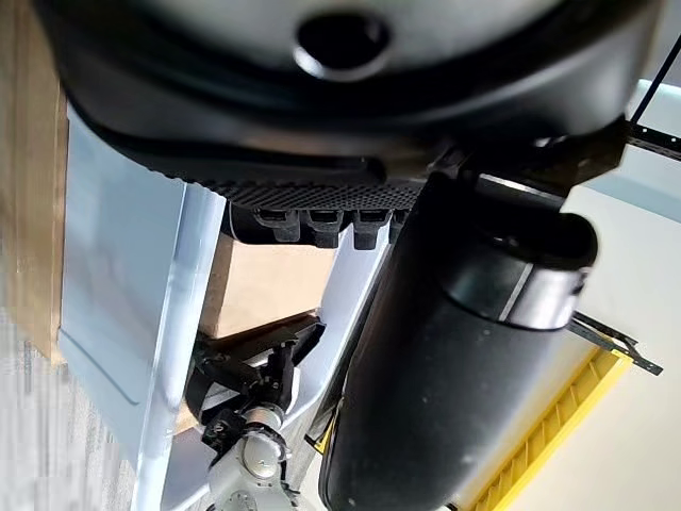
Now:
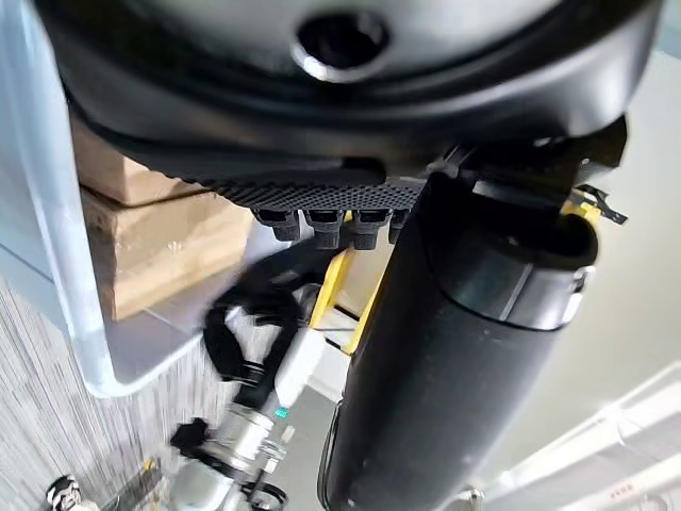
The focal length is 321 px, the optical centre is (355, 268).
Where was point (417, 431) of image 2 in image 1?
on the gripper
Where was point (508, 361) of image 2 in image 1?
on the gripper
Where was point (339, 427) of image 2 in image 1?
on the gripper
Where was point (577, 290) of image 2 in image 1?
on the gripper
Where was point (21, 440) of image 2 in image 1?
out of view
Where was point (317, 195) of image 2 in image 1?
on the gripper
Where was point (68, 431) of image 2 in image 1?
out of view
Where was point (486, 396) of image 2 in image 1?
on the gripper
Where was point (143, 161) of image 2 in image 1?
on the gripper
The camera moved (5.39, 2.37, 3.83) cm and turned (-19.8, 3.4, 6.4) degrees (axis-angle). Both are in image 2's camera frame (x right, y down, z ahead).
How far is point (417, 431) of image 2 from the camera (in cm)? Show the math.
Same point in image 1: it moves with the camera, so can't triangulate
Depth ≈ 7.5 cm
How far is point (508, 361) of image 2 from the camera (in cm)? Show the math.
Same point in image 1: it moves with the camera, so can't triangulate
Depth ≈ 6.1 cm
